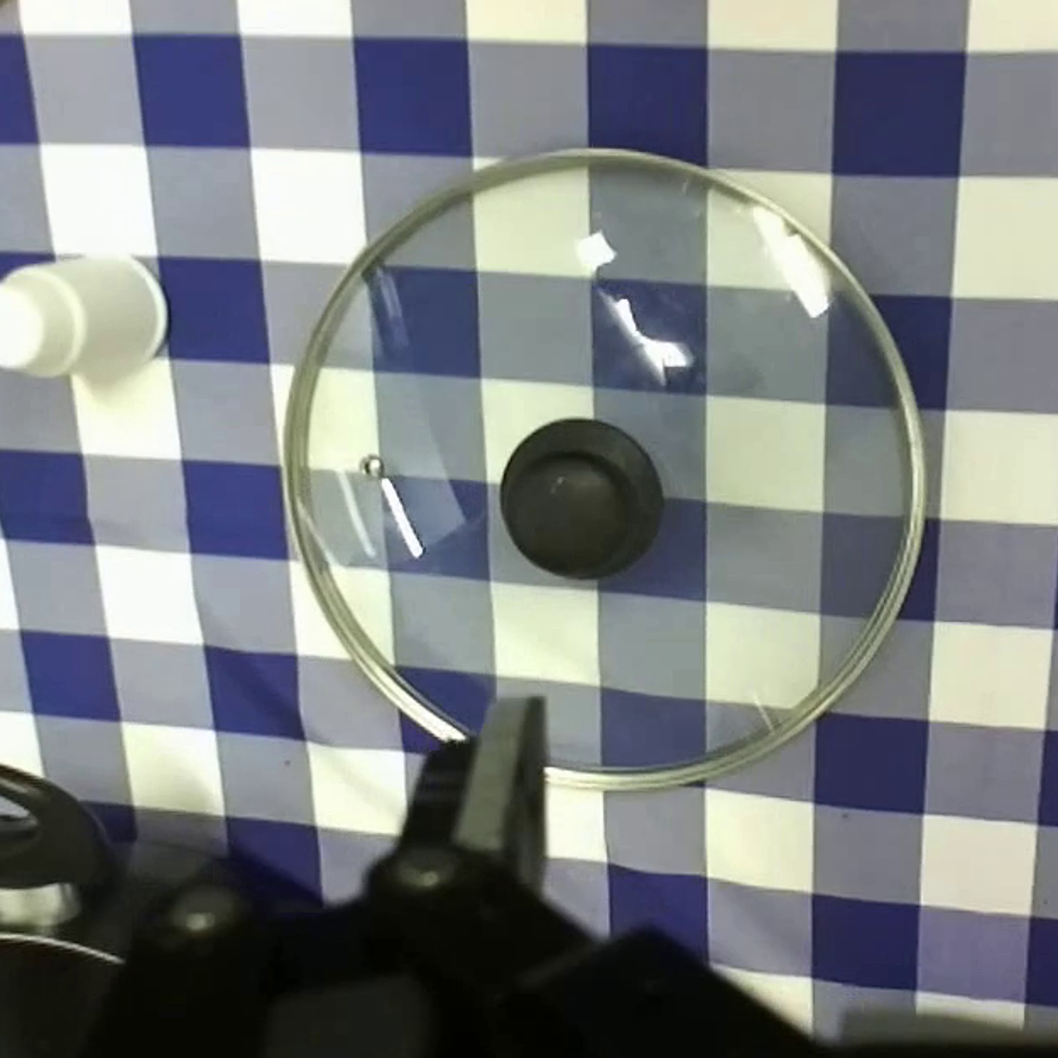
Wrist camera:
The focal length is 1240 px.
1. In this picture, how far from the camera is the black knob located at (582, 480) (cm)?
Close to 41.9 centimeters.
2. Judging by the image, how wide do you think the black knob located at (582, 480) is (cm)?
Close to 5.6 centimeters.
